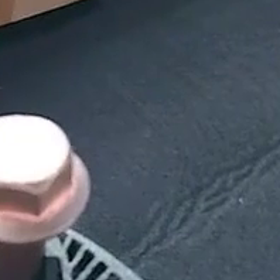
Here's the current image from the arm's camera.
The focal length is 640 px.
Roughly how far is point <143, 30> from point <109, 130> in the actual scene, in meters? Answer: approx. 0.114 m
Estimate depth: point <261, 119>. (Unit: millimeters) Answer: approx. 433 mm
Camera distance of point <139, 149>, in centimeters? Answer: approx. 38.4 cm
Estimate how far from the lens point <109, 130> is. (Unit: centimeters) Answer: approx. 38.9 cm
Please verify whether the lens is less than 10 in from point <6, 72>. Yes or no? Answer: no
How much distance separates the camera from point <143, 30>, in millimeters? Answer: approx. 472 mm
